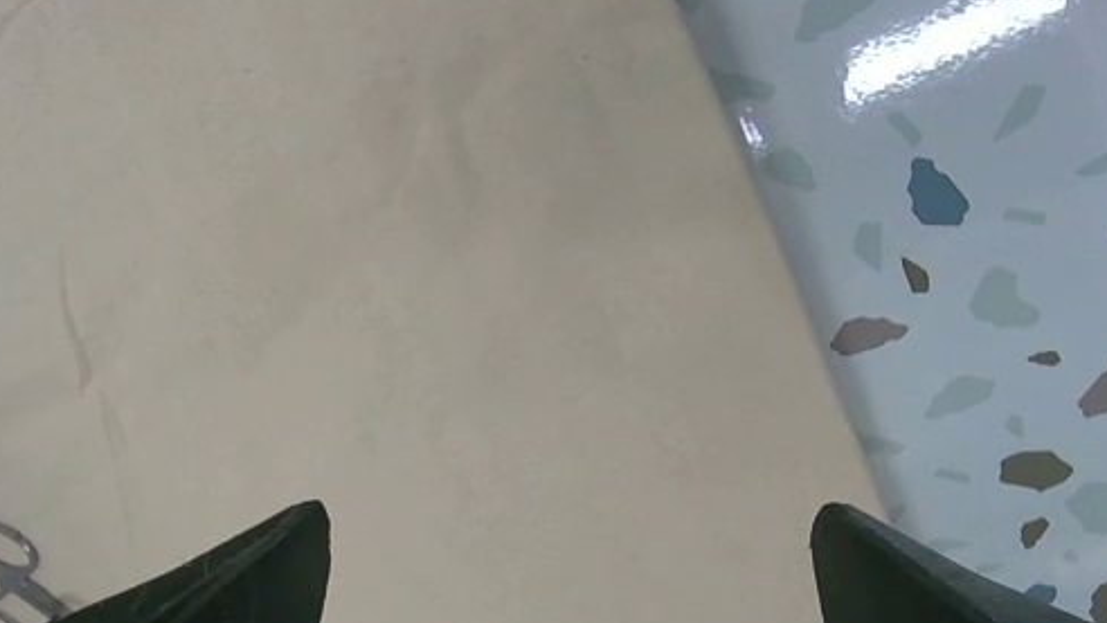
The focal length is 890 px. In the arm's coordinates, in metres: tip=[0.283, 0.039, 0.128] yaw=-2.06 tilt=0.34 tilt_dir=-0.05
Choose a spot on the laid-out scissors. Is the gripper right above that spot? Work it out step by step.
Laid-out scissors: at (12, 579)
Spot straight below the gripper: (637, 259)
Error right in the image ≈ -0.260 m
Error up in the image ≈ -0.160 m
Image right, in the arm's axes = (cos(yaw), sin(yaw)) = (cos(-2.06), sin(-2.06)) = (-0.470, -0.883)
Image up, in the arm's axes = (-sin(yaw), cos(yaw)) = (0.883, -0.470)
Move = error right · image right + error up · image up = -0.260 · (-0.470, -0.883) + (-0.160) · (0.883, -0.470) = (-0.019, 0.305) m
New position = tip + move = (0.283, 0.039) + (-0.019, 0.305) = (0.264, 0.344) m
Length of the move = √((-0.019)² + 0.305²) = 0.306 m
Lined up (within 0.02 m)? 0.306 ≥ 0.02, so no
